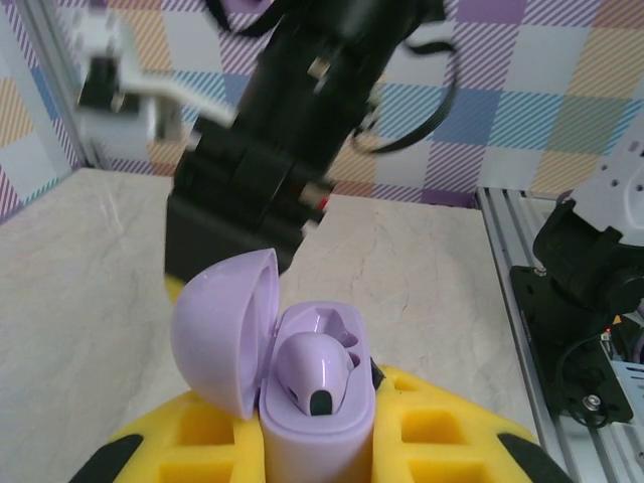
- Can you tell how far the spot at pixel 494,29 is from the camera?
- 54.3 centimetres
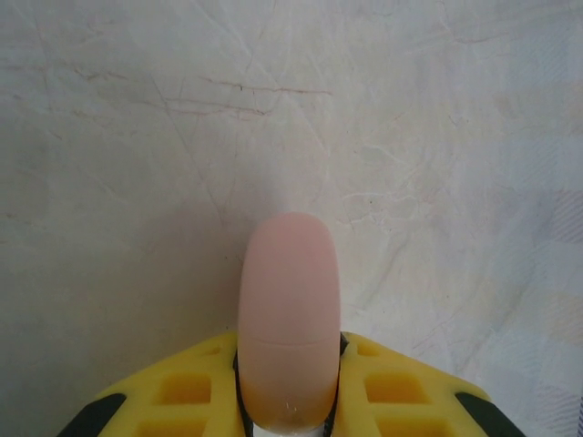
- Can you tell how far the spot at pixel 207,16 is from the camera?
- 8.9 centimetres
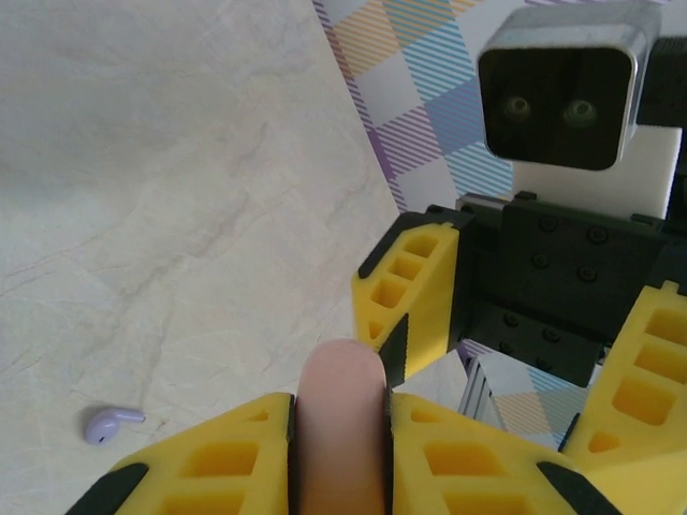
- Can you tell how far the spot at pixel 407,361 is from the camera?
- 14.2 centimetres
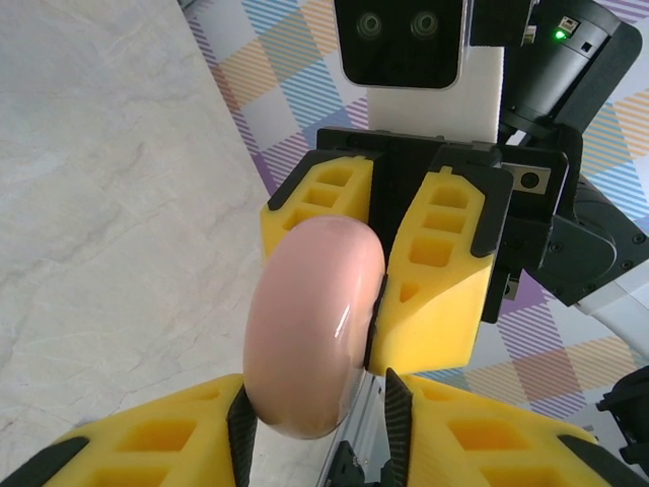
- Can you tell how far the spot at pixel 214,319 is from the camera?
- 44.2 centimetres
